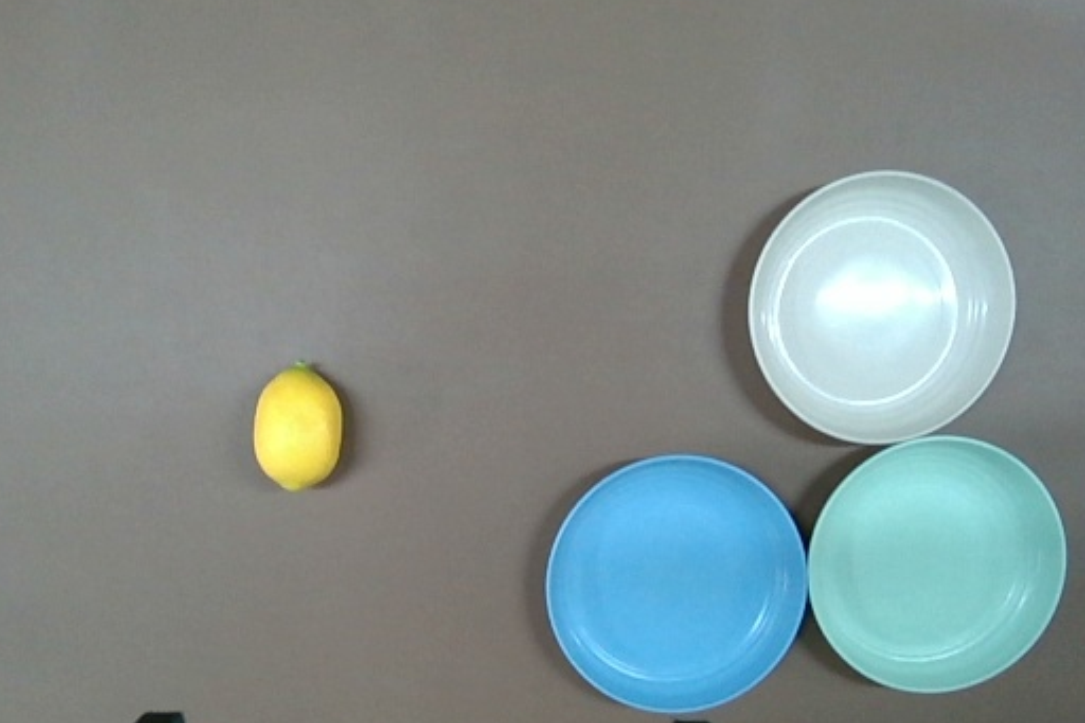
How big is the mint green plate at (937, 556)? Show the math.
Real size ≈ 19.7 cm
Endpoints: (937, 437), (937, 692)
Size in pixels = 692 - 437 = 255 px
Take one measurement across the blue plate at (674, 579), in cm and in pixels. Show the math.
Real size ≈ 19.7 cm
Endpoints: (547, 585), (806, 585)
Size in pixels = 806 - 547 = 259 px
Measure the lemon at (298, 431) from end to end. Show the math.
Real size ≈ 8.9 cm
Endpoints: (298, 363), (298, 488)
Size in pixels = 488 - 363 = 125 px
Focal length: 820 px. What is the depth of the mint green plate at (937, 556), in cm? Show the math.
Distance from the camera = focal length × real size / size in pixels = 820 × 19.7 / 255 = 63.3 cm
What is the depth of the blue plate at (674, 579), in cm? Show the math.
Distance from the camera = focal length × real size / size in pixels = 820 × 19.7 / 259 = 62.4 cm
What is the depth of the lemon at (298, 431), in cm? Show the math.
Distance from the camera = focal length × real size / size in pixels = 820 × 8.9 / 125 = 58.4 cm
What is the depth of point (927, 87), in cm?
60.9
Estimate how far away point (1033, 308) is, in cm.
62.3
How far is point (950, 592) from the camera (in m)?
0.63
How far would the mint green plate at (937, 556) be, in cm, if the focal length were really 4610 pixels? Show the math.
Distance from the camera = focal length × real size / size in pixels = 4610 × 19.7 / 255 = 356.1 cm
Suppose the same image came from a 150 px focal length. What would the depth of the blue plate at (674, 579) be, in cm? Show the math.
Distance from the camera = focal length × real size / size in pixels = 150 × 19.7 / 259 = 11.4 cm
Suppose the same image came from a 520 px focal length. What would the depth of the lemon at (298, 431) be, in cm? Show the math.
Distance from the camera = focal length × real size / size in pixels = 520 × 8.9 / 125 = 37.0 cm
